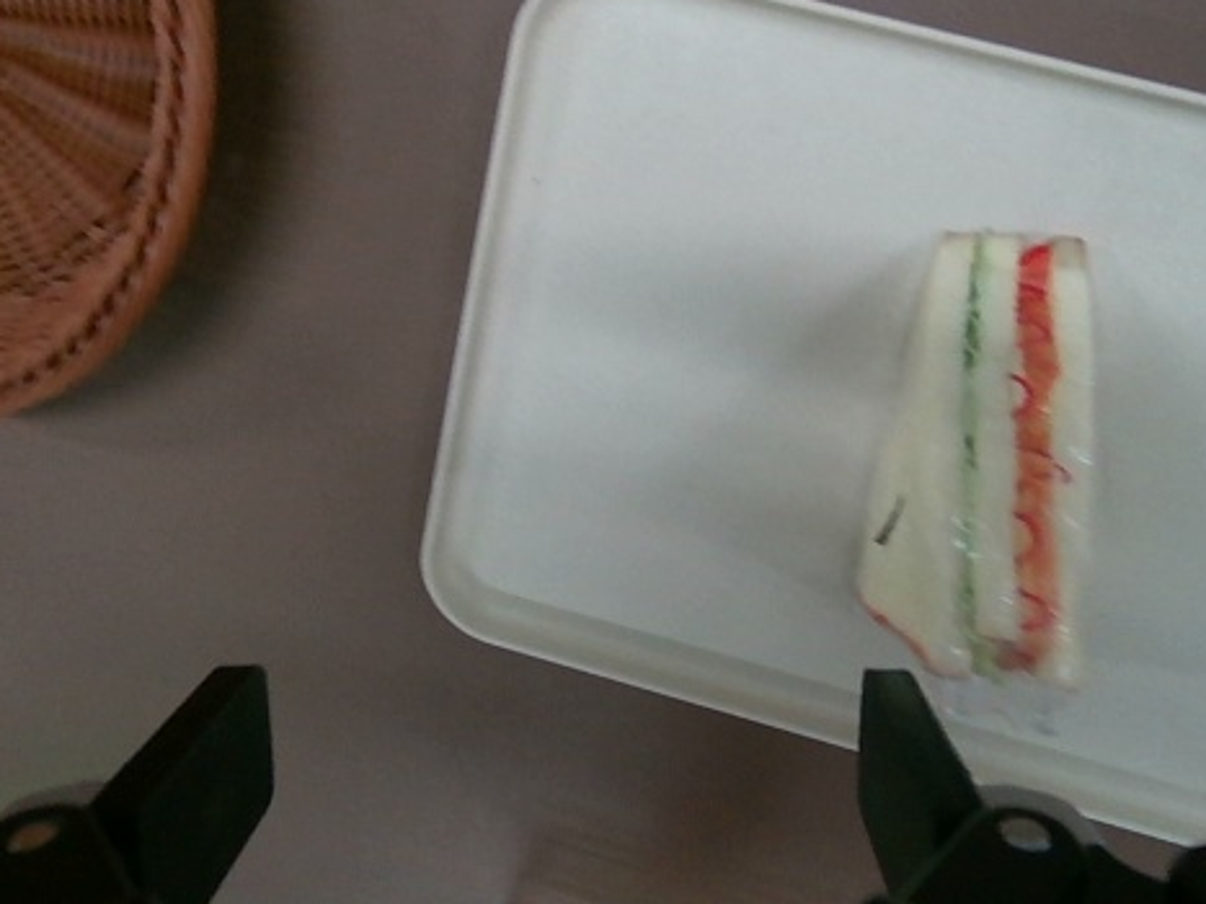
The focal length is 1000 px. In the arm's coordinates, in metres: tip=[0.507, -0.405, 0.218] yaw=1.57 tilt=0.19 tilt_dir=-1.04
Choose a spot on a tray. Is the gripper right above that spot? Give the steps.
Tray: pixel (690, 349)
Spot straight below the gripper: (707, 350)
Gap right in the picture ≈ -0.006 m
Gap up in the picture ≈ 0.000 m
Picture right, in the arm's axes = (cos(yaw), sin(yaw)) = (cos(1.57), sin(1.57)) = (0.001, 1.000)
Picture up, in the arm's axes = (-sin(yaw), cos(yaw)) = (-1.000, 0.001)
Move = gap right * picture right + gap up * picture up = -0.006 * (0.001, 1.000) + 0.000 * (-1.000, 0.001) = (0.000, -0.006) m
Target = tip + move = (0.507, -0.405) + (0.000, -0.006) = (0.507, -0.411) m
Distance to move = sqrt(0.000^2 + (-0.006)^2) = 0.006 m
Lined up (within 0.02 m)? 0.006 < 0.02, so yes
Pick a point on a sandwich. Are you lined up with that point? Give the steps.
Sandwich: pixel (992, 461)
Spot straight below the gripper: (707, 350)
Gap right in the picture ≈ 0.092 m
Gap up in the picture ≈ -0.015 m
Picture right, in the arm's axes = (cos(yaw), sin(yaw)) = (cos(1.57), sin(1.57)) = (0.001, 1.000)
Picture up, in the arm's axes = (-sin(yaw), cos(yaw)) = (-1.000, 0.001)
Move = gap right * picture right + gap up * picture up = 0.092 * (0.001, 1.000) + (-0.015) * (-1.000, 0.001) = (0.015, 0.092) m
Target = tip + move = (0.507, -0.405) + (0.015, 0.092) = (0.522, -0.313) m
Distance to move = sqrt(0.015^2 + 0.092^2) = 0.093 m
Lined up (within 0.02 m)? 0.093 >= 0.02, so no
